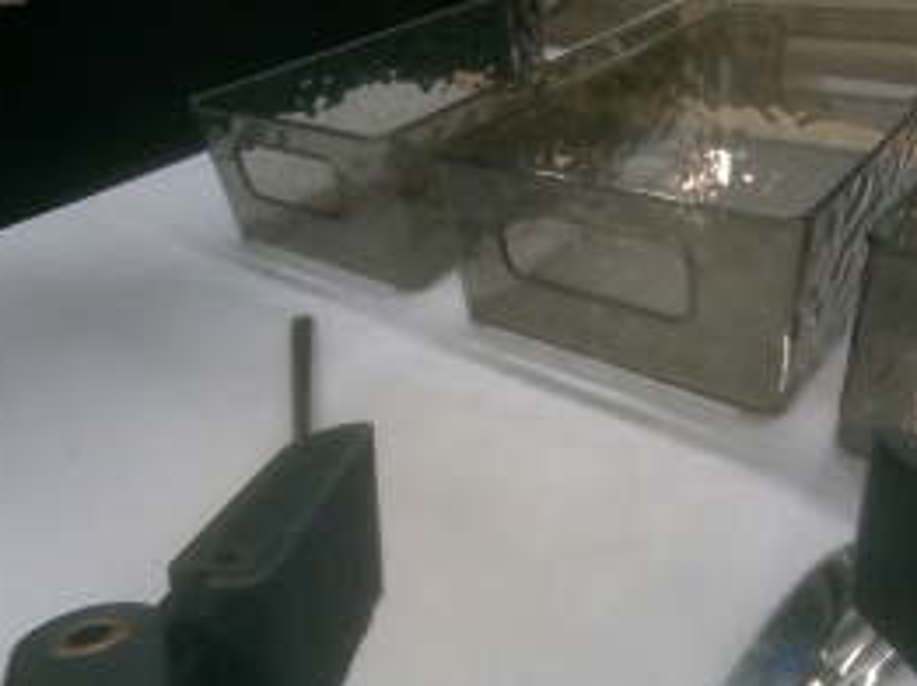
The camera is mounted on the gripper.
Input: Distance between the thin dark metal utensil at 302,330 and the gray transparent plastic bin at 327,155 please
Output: 0.081m
